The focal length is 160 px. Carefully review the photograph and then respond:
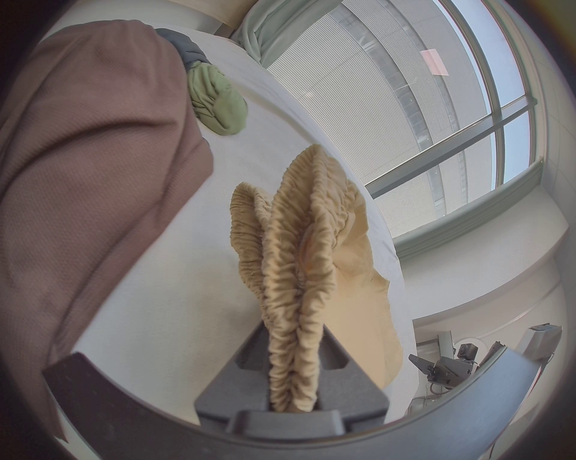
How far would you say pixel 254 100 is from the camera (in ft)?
0.96

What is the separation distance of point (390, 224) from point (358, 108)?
1.19 meters

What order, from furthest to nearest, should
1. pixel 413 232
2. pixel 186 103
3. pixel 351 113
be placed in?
pixel 413 232, pixel 351 113, pixel 186 103

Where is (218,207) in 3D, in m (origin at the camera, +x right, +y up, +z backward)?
(-0.064, 0.021, -0.136)

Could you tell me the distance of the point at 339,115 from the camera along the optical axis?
0.94 metres

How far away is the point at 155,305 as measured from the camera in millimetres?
72

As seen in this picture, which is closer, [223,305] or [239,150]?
[223,305]

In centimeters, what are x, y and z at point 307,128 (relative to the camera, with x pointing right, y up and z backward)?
(7.3, 38.7, -52.7)

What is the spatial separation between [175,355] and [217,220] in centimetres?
10.8

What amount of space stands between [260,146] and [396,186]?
1.42 m

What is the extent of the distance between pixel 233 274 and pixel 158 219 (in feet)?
0.23

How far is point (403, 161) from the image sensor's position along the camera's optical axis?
3.647 ft

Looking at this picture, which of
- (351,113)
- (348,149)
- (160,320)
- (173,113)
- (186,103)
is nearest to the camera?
(160,320)

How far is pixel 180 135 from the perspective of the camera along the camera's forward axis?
0.338ft

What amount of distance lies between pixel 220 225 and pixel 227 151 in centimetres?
10.4

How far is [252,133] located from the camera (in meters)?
0.23

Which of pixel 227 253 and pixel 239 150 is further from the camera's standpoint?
pixel 239 150

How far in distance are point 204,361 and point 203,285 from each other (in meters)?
0.05

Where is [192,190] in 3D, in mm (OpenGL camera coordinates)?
(-80, 33, -116)

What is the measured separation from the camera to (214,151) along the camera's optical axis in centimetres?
15.6

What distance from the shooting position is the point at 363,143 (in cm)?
107.3

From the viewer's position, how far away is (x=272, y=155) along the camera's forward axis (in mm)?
242

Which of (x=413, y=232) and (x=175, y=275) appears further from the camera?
(x=413, y=232)
